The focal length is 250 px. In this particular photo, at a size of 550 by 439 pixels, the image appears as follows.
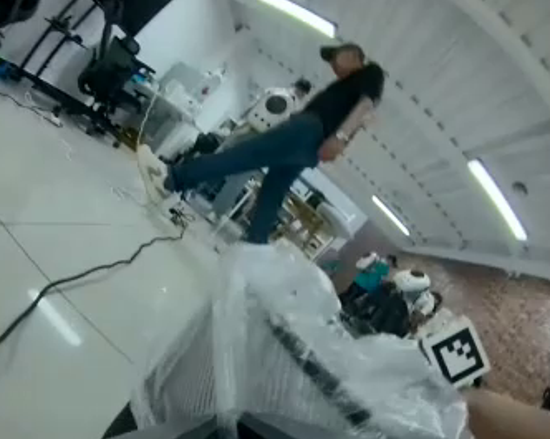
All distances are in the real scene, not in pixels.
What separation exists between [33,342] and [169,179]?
3.329 feet

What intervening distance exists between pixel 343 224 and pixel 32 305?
217.9 centimetres

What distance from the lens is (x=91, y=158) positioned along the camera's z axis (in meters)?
1.206

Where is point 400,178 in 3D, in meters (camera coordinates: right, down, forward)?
(2.383, -0.869, 4.818)

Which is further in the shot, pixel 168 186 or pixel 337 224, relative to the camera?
pixel 337 224

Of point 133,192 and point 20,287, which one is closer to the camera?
point 20,287

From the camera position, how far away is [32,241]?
0.356 metres

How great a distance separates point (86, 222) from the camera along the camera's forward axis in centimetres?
58.1

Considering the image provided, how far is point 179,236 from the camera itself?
1.155 metres

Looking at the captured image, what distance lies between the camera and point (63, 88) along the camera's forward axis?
7.339ft

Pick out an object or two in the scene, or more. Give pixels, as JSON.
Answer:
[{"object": "bag", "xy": [294, 333]}]

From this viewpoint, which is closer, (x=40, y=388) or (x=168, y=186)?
(x=40, y=388)

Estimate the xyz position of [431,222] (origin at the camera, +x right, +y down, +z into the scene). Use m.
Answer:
(3.220, -0.074, 4.962)

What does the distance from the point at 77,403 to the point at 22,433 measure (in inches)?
3.10

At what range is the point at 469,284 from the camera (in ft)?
11.253

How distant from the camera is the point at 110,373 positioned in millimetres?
257

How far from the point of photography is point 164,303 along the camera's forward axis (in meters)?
0.539

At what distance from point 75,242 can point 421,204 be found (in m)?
5.526
